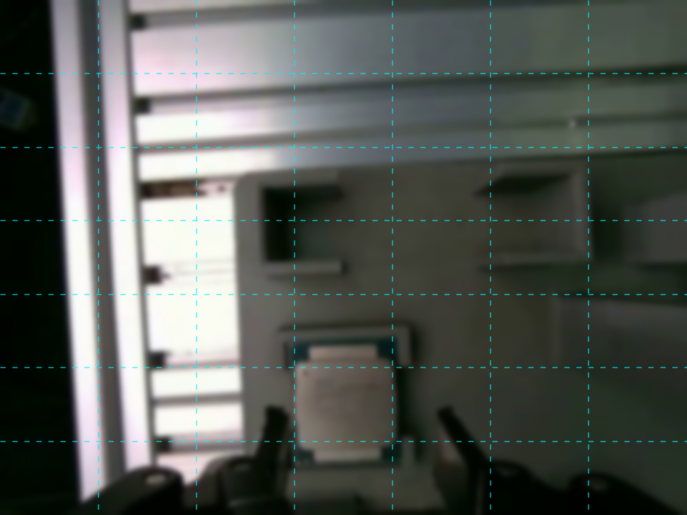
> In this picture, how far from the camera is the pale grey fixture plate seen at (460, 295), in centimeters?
21.4 centimeters
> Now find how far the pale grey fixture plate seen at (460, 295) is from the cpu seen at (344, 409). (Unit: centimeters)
7.2 centimeters
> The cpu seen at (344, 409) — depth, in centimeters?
19.8 centimeters
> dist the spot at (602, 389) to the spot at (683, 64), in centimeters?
15.6 centimeters
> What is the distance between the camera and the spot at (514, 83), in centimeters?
22.5 centimeters
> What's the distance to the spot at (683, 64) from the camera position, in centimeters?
22.3 centimeters
